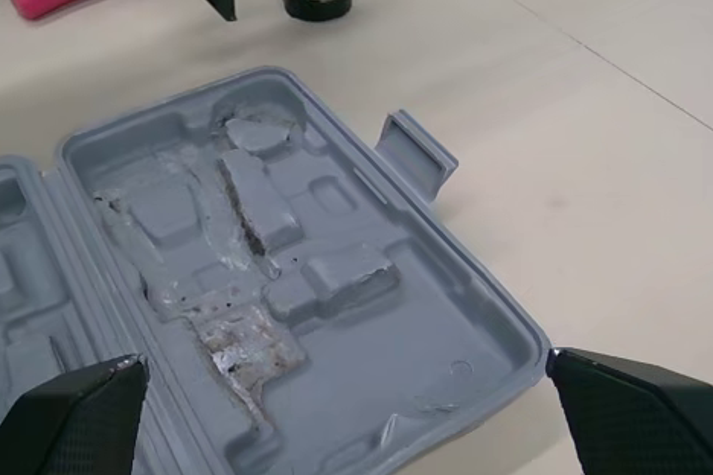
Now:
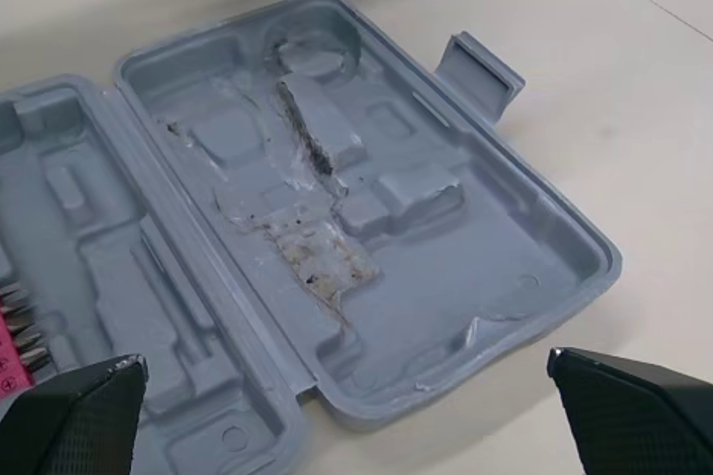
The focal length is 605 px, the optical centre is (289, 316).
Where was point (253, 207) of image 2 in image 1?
[186, 288]
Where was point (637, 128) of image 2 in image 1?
[591, 199]
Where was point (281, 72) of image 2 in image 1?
[227, 146]
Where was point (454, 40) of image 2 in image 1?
[391, 118]
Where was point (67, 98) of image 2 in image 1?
[7, 179]
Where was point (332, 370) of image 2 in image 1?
[245, 468]
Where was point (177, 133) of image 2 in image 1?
[118, 210]
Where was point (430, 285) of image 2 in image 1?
[355, 374]
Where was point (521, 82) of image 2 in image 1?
[454, 163]
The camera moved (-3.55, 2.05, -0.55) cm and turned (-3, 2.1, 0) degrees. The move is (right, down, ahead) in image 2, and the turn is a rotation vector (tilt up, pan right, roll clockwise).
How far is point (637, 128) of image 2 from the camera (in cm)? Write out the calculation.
Same point in image 1: (591, 199)
Lens distortion: small
Without the rotation = (591, 199) rotated by (3, -2.1, 0) degrees = (567, 168)
Parallax in x = 567 - 637 = -70 px
Pixels from centre = 567 - 289 = 278 px
Depth = (focal length * move right - pixels from centre * move ahead) / parallax = (605 * (-3.55) - 278 * (-0.55)) / (-70) = (-2147.75 - (-152.9)) / (-70) = -1994.85 / (-70) = 28.5 cm
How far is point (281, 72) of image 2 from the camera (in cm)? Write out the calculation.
Same point in image 1: (227, 146)
Lens distortion: small
Without the rotation = (227, 146) rotated by (3, -2.1, 0) degrees = (203, 110)
Parallax in x = 203 - 281 = -78 px
Pixels from centre = 203 - 289 = -86 px
Depth = (focal length * move right - pixels from centre * move ahead) / parallax = (605 * (-3.55) - (-86) * (-0.55)) / (-78) = (-2147.75 - 47.3) / (-78) = -2195.05 / (-78) = 28.1 cm
